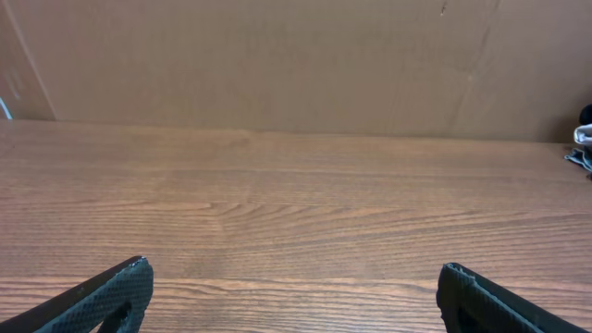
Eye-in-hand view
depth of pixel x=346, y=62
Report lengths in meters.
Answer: 0.548 m.
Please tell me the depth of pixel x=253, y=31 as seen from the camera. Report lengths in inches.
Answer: 20.0 in.
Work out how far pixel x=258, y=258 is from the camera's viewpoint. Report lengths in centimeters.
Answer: 31.7 cm.
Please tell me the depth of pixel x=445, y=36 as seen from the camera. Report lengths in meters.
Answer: 0.533 m.
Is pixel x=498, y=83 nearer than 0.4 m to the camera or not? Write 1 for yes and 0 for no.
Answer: 0
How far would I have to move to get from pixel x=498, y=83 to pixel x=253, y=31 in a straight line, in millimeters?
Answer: 484 mm.
